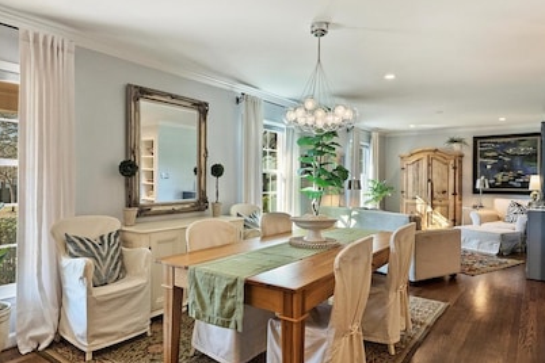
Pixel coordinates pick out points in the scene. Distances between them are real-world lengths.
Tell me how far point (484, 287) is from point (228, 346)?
3.44 metres

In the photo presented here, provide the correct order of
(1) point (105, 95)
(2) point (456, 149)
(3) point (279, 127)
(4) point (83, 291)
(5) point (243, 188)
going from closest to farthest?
(4) point (83, 291) → (1) point (105, 95) → (5) point (243, 188) → (3) point (279, 127) → (2) point (456, 149)

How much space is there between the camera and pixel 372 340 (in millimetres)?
2803

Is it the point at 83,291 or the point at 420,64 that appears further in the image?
the point at 420,64

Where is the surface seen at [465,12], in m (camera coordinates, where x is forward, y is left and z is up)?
(2.59, -1.33, 1.16)

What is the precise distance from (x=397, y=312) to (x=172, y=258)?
1.68 meters

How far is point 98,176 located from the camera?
335 cm

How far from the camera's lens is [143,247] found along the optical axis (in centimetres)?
318

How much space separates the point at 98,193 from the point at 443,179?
7.17 meters

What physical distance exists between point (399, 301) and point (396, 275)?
0.28 m

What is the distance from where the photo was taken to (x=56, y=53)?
2914 mm

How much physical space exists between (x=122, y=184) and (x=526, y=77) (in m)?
4.51

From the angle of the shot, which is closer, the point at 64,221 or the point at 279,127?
the point at 64,221

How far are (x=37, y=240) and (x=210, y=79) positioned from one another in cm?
247

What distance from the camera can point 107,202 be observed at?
3431 mm

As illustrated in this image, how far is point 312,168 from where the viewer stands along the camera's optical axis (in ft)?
18.7

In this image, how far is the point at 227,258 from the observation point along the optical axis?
2355mm

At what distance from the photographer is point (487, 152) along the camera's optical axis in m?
7.96

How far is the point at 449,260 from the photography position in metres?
4.68

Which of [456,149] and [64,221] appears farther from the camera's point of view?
[456,149]

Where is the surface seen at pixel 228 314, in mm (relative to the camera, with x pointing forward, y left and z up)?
(1917, 230, -693)

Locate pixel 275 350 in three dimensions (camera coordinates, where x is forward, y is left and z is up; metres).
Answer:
(2.08, -0.02, -0.95)

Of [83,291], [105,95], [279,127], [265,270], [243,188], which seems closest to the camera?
[265,270]
